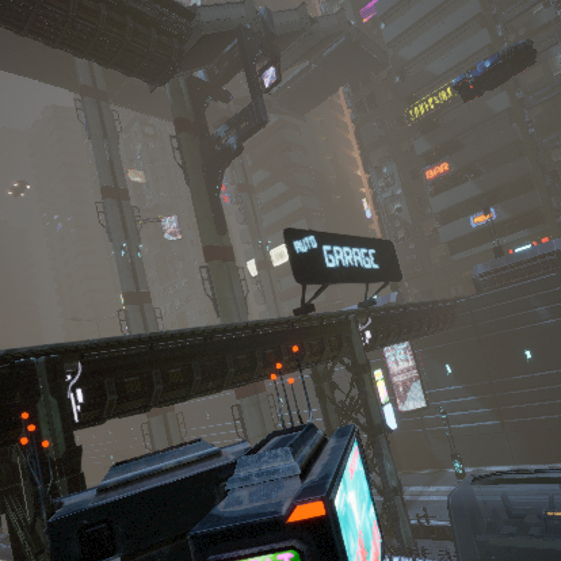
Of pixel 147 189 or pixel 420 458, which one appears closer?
pixel 420 458

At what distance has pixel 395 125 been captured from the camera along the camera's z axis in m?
47.3

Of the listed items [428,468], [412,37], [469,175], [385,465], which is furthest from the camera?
[412,37]

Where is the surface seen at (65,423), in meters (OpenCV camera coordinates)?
(-5.26, 3.59, 11.12)

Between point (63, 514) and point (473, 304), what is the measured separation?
28.9m

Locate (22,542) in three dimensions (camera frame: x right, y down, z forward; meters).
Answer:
(-6.41, 6.62, 11.13)

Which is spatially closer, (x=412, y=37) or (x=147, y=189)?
(x=412, y=37)

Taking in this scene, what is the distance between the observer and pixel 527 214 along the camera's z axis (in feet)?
117

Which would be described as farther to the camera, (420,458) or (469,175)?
(469,175)

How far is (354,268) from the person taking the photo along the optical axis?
57.3 feet

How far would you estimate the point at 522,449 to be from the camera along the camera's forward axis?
88.8ft

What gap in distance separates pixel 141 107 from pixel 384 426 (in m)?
44.1

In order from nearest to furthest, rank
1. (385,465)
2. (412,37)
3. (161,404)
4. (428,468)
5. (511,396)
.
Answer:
(161,404)
(385,465)
(511,396)
(428,468)
(412,37)

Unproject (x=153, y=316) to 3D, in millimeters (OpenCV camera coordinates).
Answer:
(-10216, 3122, 36893)

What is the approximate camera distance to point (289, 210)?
5656cm

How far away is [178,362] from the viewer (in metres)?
13.6

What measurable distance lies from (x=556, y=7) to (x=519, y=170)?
13.0 m

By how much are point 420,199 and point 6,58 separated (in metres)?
39.3

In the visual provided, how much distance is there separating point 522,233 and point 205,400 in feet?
123

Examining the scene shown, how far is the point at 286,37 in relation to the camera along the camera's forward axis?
115 ft

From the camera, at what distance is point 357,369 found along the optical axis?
20186mm

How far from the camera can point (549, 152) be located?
36.9m

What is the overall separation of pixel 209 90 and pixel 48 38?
11825 mm
